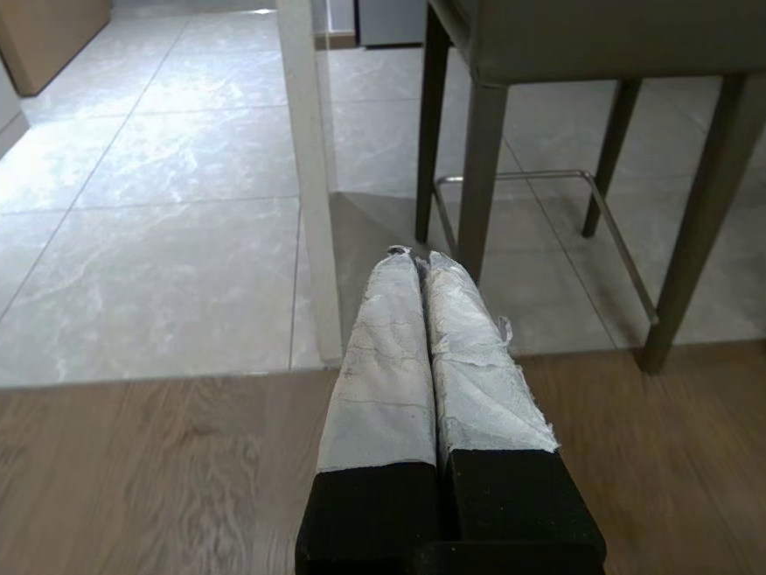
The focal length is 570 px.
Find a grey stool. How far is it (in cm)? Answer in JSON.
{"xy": [539, 30], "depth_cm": 61.7}
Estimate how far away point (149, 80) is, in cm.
215.5
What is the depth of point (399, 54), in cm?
226.8
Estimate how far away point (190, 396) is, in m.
1.002
